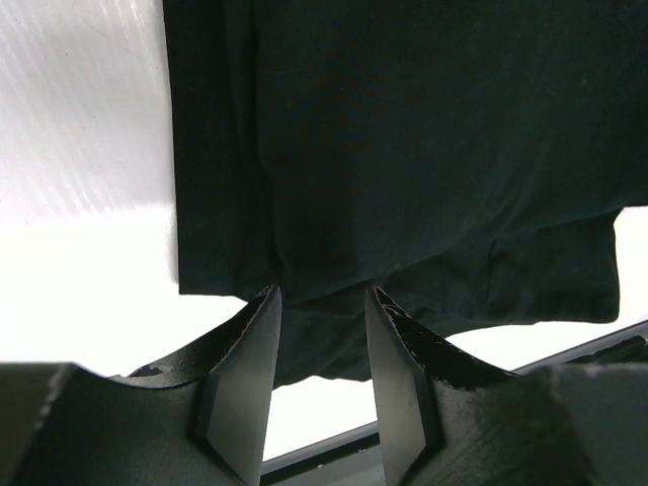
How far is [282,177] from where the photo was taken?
14.5cm

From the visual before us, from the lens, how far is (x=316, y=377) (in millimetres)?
264

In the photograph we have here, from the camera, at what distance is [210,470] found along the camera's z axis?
69mm

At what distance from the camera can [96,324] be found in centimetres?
18.5

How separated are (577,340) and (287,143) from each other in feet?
1.183

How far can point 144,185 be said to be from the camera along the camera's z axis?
0.511ft

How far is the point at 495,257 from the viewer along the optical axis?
226 mm

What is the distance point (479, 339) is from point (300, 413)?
14.7cm

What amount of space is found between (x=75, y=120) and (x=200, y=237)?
6.2cm

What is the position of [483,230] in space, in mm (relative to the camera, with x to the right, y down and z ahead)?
(82, -12, 194)

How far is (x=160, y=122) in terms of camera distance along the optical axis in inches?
5.69

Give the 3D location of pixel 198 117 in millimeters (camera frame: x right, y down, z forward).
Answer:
(-43, -49, 143)

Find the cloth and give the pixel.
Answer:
[405, 152]

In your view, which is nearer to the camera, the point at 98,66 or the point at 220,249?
the point at 98,66

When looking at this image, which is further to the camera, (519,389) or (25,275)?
(25,275)

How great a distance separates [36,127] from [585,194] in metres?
0.246

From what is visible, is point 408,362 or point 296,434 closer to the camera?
point 408,362

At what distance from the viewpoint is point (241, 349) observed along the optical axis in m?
0.088
